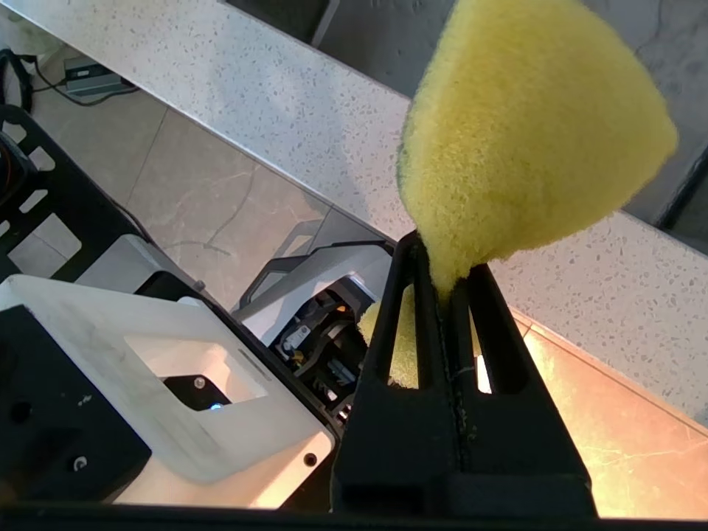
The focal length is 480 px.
<question>how far away is the surface at (7, 53) from the camera in this shot
Measure in centimeters. Round it. Answer in JSON.</question>
<answer>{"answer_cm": 151}</answer>
<question>From the surface at (110, 464), how far is the surface at (7, 53), in centimeters? Round it. Answer in JSON.</question>
<answer>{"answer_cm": 176}</answer>
<question>Checking: how far is the surface at (7, 295) from my camera right now, in centimeters? Round it. Answer in JSON.</question>
<answer>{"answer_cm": 22}</answer>
<question>camera to the surface at (110, 464) distance pls
Measure in centimeters. Round it. Answer in JSON.</question>
<answer>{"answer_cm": 20}</answer>
<question>Camera distance of the surface at (45, 353), in centimeters? Round it. Answer in JSON.</question>
<answer>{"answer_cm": 21}</answer>
<question>The surface at (45, 353) and the surface at (85, 27): distance, in centimeters? Round it. Answer in JSON.</question>
<answer>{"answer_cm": 38}</answer>
